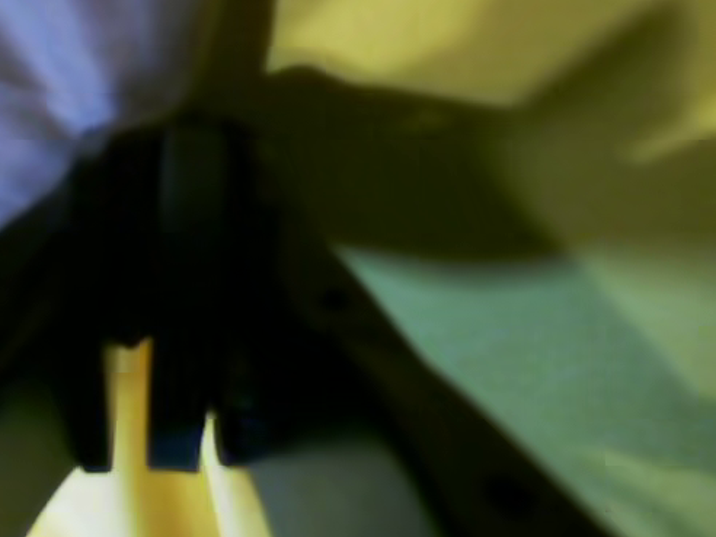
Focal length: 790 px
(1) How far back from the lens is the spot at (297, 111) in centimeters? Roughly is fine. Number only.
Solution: 13
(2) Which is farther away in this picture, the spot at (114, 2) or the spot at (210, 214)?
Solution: spot at (114, 2)
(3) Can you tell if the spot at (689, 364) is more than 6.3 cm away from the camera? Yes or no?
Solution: yes
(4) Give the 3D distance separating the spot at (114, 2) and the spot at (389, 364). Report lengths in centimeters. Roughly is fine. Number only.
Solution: 8
